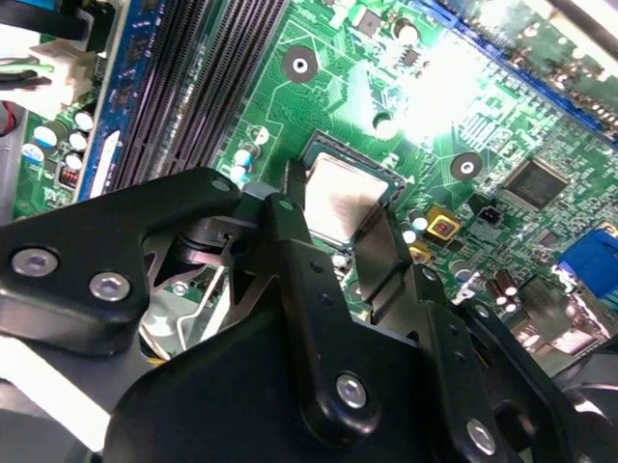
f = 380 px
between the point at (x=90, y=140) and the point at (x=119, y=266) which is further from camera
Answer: the point at (x=90, y=140)
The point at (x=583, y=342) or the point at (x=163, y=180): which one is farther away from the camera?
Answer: the point at (x=583, y=342)
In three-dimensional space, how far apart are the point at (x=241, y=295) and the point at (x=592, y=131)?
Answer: 0.139 m
